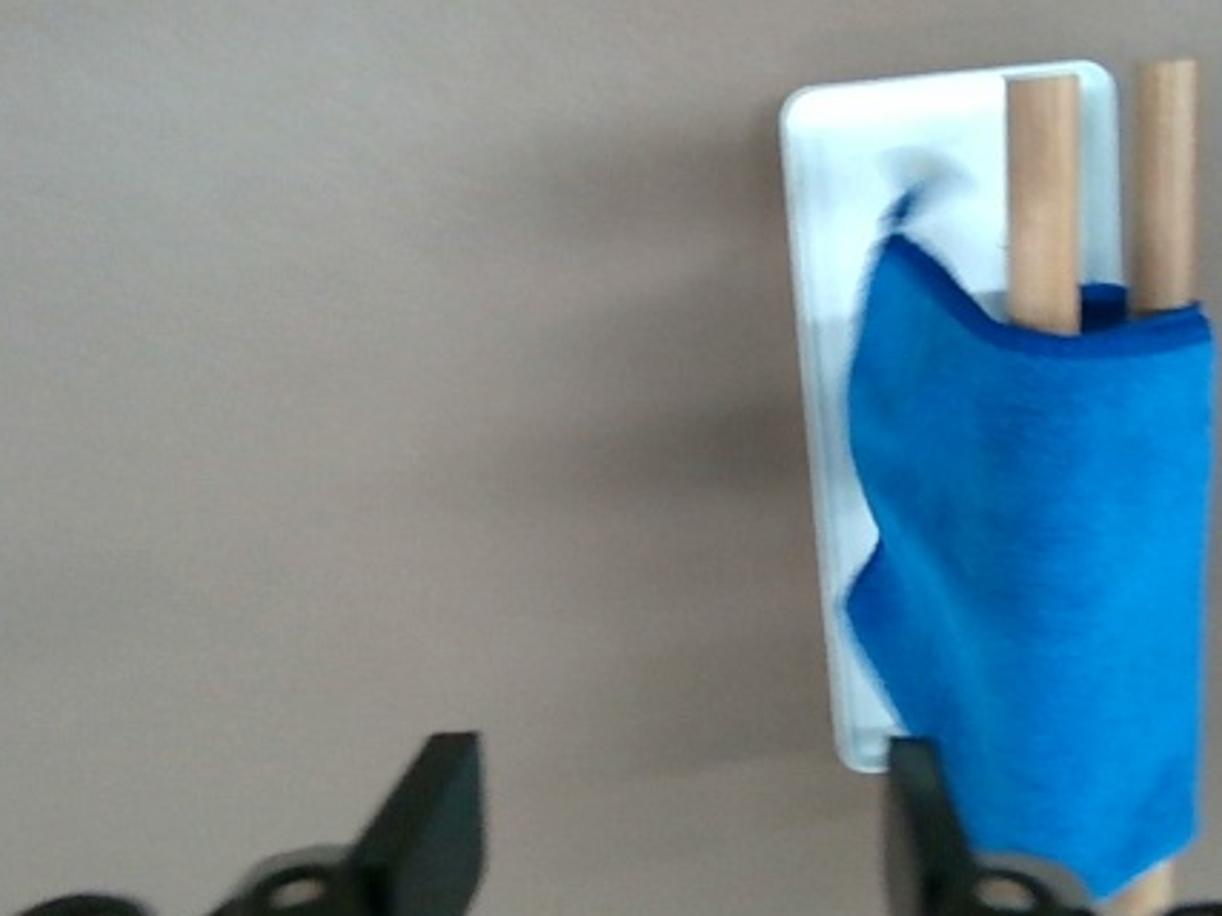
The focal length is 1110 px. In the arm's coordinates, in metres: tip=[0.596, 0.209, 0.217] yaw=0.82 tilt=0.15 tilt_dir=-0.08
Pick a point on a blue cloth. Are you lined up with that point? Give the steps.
Blue cloth: at (1040, 579)
Going straight down, the gripper lands at: (660, 467)
Gap right in the picture ≈ 0.089 m
Gap up in the picture ≈ 0.002 m
Picture right, in the arm's axes = (cos(yaw), sin(yaw)) = (cos(0.82), sin(0.82)) = (0.682, 0.731)
Picture up, in the arm's axes = (-sin(yaw), cos(yaw)) = (-0.731, 0.682)
Move = gap right × picture right + gap up × picture up = 0.089 × (0.682, 0.731) + 0.002 × (-0.731, 0.682) = (0.059, 0.066) m
Goal = tip + move = (0.596, 0.209) + (0.059, 0.066) = (0.655, 0.275) m
Distance to move = √(0.059² + 0.066²) = 0.089 m
Lined up (within 0.02 m)? 0.089 ≥ 0.02, so no
